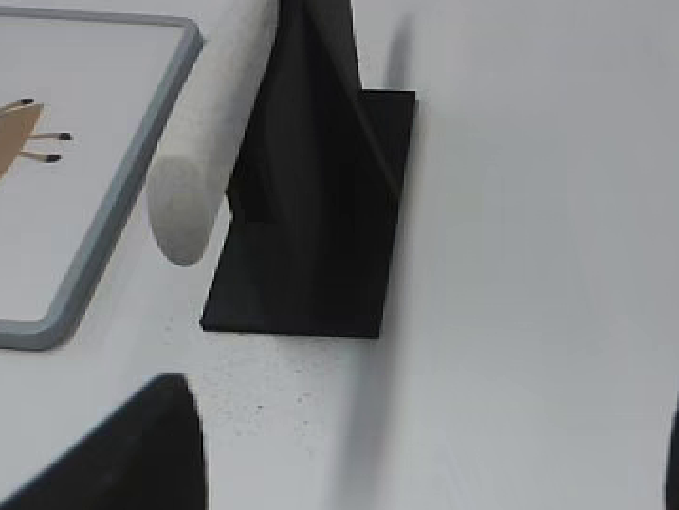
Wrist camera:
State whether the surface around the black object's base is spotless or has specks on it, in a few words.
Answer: It has dark specks on it.
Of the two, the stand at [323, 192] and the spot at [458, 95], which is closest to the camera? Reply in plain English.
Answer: The stand at [323, 192] and the spot at [458, 95] differ in depth, and the closer of them is the stand at [323, 192].
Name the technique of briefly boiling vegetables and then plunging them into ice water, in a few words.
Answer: Blanching
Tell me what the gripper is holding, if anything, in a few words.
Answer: Nothing that can be seen.
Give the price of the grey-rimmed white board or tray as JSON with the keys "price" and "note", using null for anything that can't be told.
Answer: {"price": null, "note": "The price can't be told from the photo."}
